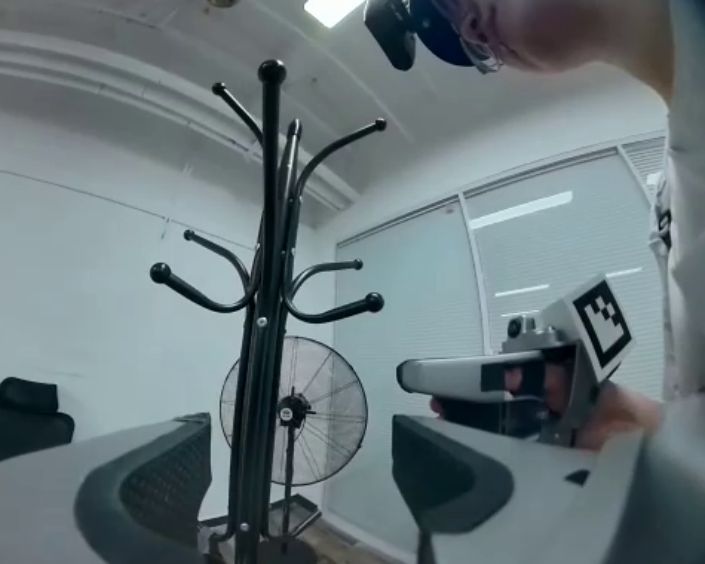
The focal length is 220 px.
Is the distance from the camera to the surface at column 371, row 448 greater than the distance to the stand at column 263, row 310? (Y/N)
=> Y.
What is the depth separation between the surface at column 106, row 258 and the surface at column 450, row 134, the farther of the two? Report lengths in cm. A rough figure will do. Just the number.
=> 86
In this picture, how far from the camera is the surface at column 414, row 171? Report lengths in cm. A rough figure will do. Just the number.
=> 176
